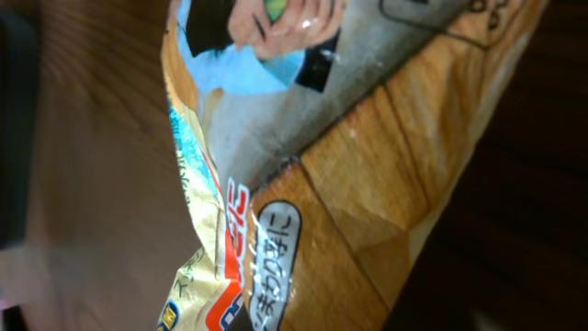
The actual distance between the spot at (290,293) and the spot at (499,195) is close to 0.063 meters.
Of the spot at (526,70) and the spot at (104,207), the more distant from the viewpoint is the spot at (104,207).
From where the picture was taken, the spot at (510,221) is about 0.080 meters away.
In camera coordinates, the spot at (123,224) has a depth of 0.227 meters.
From the lens, the spot at (290,293) is about 0.064 meters away.
The depth of the spot at (63,158) is 0.309 meters.
